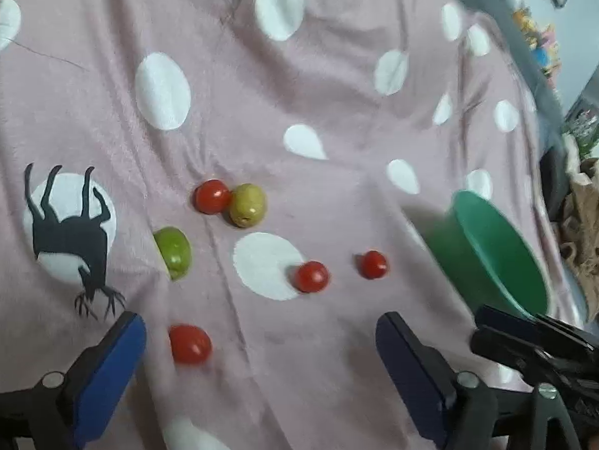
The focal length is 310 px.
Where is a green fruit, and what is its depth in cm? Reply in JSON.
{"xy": [172, 243], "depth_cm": 22.1}
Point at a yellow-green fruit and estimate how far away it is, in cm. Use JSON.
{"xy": [248, 204], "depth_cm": 27.5}
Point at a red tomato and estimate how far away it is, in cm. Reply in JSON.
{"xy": [192, 346], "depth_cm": 18.1}
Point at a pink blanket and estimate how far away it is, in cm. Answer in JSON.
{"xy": [150, 48], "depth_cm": 23.1}
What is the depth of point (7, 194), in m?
0.16
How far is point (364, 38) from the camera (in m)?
0.33
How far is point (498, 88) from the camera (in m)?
0.47
